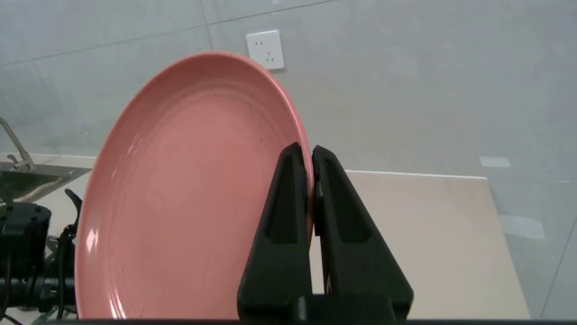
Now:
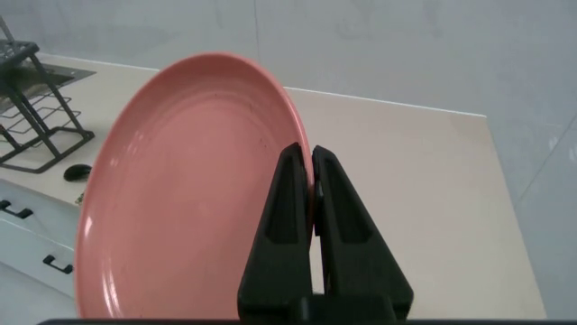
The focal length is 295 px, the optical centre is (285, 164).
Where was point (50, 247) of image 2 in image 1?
out of view
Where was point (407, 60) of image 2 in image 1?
[385, 125]
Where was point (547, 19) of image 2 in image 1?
[527, 66]
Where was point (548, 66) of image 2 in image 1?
[546, 114]
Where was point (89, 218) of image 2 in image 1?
moved
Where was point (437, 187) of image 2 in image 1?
[427, 288]
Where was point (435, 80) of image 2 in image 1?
[419, 142]
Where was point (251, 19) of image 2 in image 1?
hidden
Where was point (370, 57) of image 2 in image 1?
[345, 126]
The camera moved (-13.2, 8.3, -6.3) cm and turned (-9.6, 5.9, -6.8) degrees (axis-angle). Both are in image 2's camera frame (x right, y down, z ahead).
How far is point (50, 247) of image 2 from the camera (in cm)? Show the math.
Match in image 1: out of view, so can't triangulate
Estimated depth ≈ 81.2 cm
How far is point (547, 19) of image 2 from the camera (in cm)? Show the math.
Match in image 1: (527, 66)
Lens distortion: too large to triangulate
Estimated depth ≈ 58.2 cm
